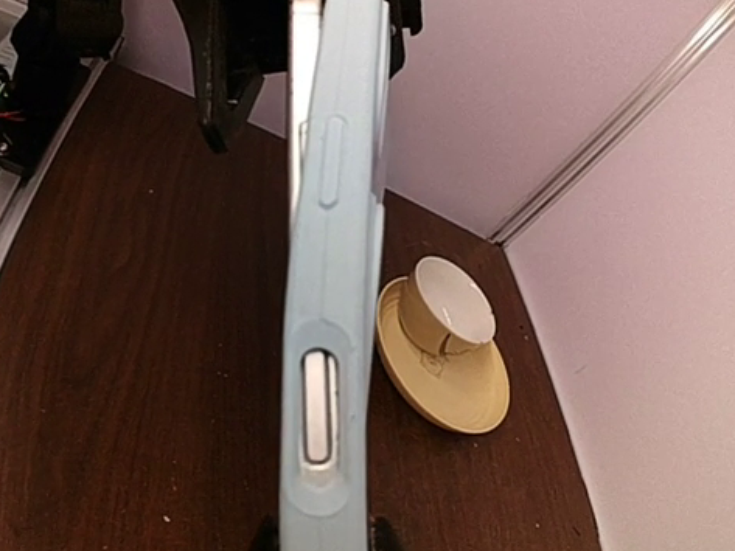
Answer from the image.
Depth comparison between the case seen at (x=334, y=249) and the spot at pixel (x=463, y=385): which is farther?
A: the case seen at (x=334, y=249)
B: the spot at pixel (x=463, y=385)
B
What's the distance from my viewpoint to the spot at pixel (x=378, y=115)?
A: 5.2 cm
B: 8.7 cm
B
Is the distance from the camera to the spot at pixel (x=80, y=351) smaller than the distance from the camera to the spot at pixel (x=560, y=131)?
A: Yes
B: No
A
